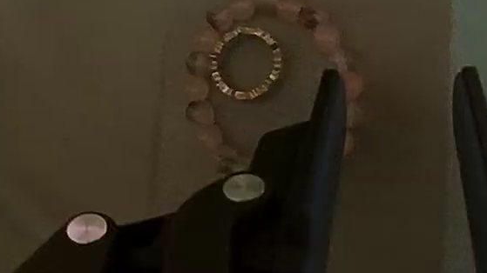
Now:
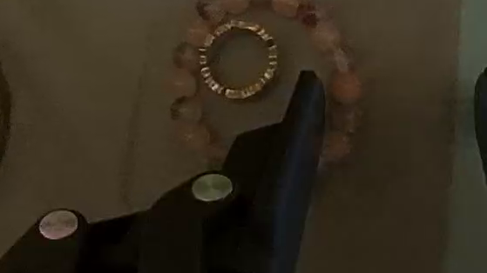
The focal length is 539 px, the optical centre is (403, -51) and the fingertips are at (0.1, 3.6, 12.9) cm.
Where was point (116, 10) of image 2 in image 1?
[133, 24]
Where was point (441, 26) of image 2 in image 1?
[435, 25]
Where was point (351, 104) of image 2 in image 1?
[351, 102]
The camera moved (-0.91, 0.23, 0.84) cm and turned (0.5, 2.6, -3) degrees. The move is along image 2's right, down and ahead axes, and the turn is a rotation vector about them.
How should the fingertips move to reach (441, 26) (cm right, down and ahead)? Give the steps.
Same point in image 1: (435, 25)
Lens distortion: small
Without the rotation = (435, 25) rotated by (-0.5, -2.6, 3) degrees = (406, 31)
Shift in x = 406 - 441 = -35 px
Pixels from centre = 406 - 403 = 3 px
Depth = (focal length * move right - pixels from centre * move ahead) / shift = (539 * (-0.91) - 3 * 0.84) / (-35) = (-490.49 - 2.52) / (-35) = -493.01 / (-35) = 14.1 cm
Right of the camera = (x - centre x) * depth / focal length = (441 - 403) * 14.1 / 539 = 1.0 cm
Down from the camera = (y - centre y) * depth / focal length = (26 - (-51)) * 14.1 / 539 = 2.0 cm
Offset = (right, down, depth) - fingertips = (1.0, 2.0, 14.1) - (0.1, 3.6, 12.9) = (0.9, -1.6, 1.2) cm
Would the fingertips close on that exact spot? no
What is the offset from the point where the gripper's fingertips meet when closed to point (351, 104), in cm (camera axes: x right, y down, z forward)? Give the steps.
Same point in image 1: (351, 102)
Lens distortion: small
Without the rotation = (351, 102) rotated by (-0.5, -2.6, 3) degrees = (318, 104)
Shift in x = 318 - 351 = -33 px
Pixels from centre = 318 - 403 = -85 px
Depth = (focal length * move right - pixels from centre * move ahead) / shift = (539 * (-0.91) - (-85) * 0.84) / (-33) = (-490.49 - (-71.4)) / (-33) = -419.09 / (-33) = 12.7 cm
Right of the camera: about -1.3 cm
Down from the camera: about 3.8 cm
Offset = (right, down, depth) - fingertips = (-1.3, 3.8, 12.7) - (0.1, 3.6, 12.9) = (-1.4, 0.2, -0.2) cm
Would the fingertips close on that exact spot? yes
